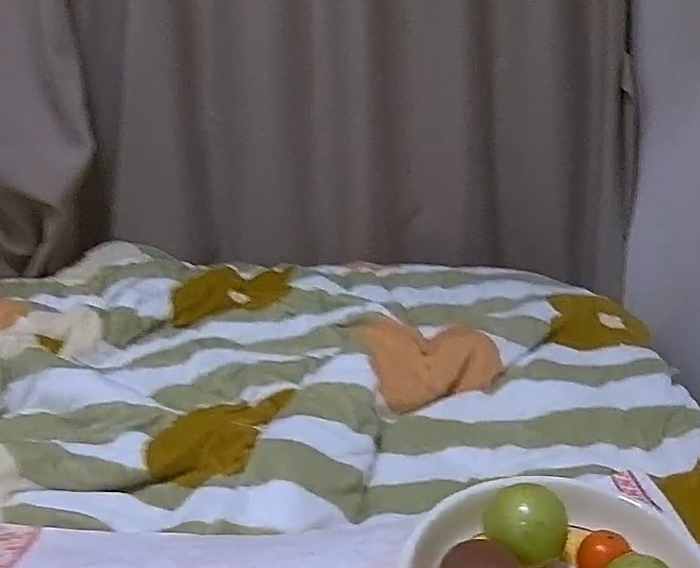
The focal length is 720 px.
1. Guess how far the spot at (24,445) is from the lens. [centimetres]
Around 81.1 centimetres
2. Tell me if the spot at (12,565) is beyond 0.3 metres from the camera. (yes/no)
Yes
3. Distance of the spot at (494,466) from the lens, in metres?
Around 0.855 metres
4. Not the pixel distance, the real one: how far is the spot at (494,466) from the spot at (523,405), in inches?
Around 5.5 inches
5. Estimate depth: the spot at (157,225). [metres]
Around 1.506 metres
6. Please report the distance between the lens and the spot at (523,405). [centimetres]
Around 96.7 centimetres
